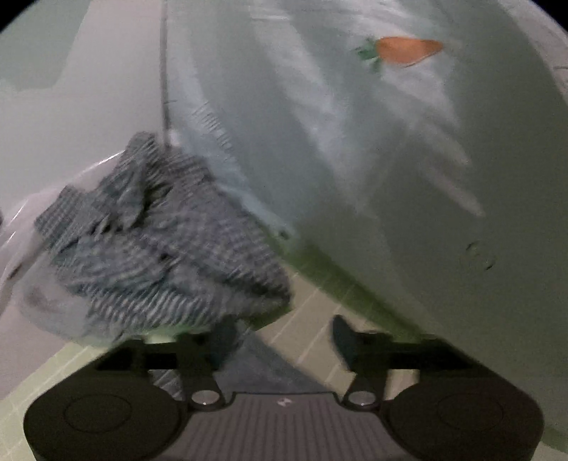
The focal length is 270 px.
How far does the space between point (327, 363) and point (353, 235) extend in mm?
145

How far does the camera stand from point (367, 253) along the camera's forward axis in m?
0.284

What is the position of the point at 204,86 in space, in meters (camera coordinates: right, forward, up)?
(-0.120, 0.351, 0.257)

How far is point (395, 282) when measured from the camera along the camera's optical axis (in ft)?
0.899

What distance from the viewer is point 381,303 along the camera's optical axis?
323mm

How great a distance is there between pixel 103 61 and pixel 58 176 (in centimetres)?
23.2

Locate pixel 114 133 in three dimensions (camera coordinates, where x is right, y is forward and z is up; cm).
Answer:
(-32.4, 40.5, 22.4)

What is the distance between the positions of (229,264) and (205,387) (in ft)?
0.758

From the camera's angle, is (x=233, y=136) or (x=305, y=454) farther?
(x=233, y=136)

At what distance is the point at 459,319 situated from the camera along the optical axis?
222 millimetres

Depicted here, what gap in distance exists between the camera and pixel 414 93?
157mm

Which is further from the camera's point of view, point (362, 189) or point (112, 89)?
point (112, 89)

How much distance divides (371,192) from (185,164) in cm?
32.9

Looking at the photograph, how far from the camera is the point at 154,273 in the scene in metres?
0.252

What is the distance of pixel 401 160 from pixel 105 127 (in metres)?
0.503

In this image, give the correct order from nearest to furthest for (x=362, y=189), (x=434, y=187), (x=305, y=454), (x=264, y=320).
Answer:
(x=305, y=454) < (x=434, y=187) < (x=362, y=189) < (x=264, y=320)

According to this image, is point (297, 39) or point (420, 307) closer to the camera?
point (297, 39)

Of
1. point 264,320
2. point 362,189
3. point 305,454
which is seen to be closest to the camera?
point 305,454

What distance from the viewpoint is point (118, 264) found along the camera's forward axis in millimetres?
245

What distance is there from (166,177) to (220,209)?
0.099 m

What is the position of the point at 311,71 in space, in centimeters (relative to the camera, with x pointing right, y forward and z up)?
(3.0, 20.7, 16.5)

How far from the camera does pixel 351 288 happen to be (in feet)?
1.179

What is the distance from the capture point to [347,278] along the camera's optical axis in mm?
352
